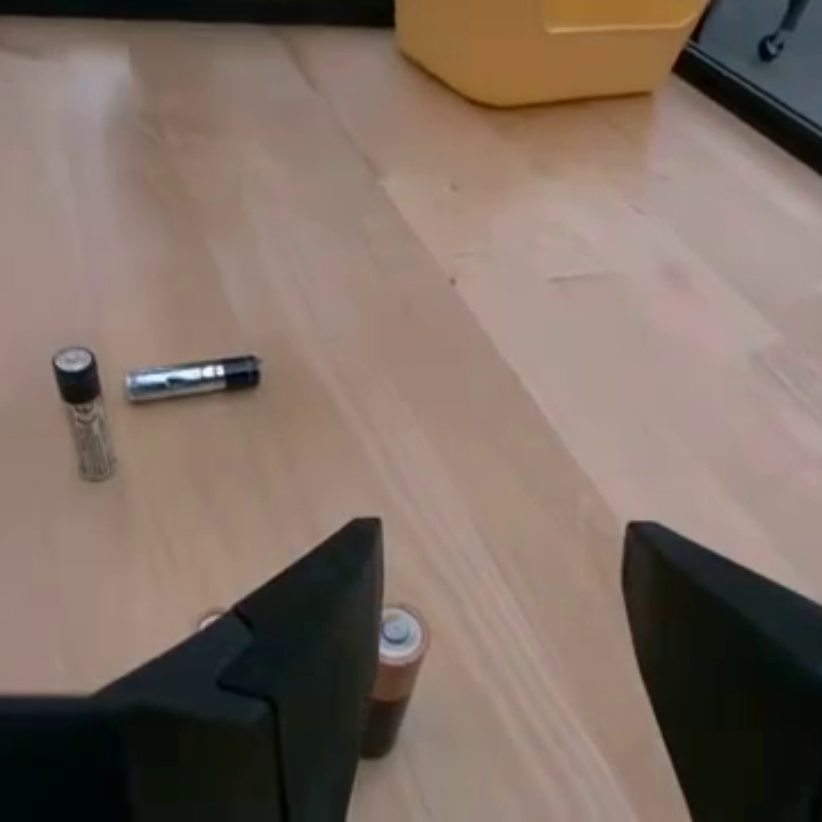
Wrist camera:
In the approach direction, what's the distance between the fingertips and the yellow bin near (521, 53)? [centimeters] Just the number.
38.4
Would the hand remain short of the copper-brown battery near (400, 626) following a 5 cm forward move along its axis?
No
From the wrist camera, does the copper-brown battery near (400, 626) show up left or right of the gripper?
left
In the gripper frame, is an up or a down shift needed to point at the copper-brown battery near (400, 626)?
down
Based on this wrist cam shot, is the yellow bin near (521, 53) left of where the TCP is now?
No
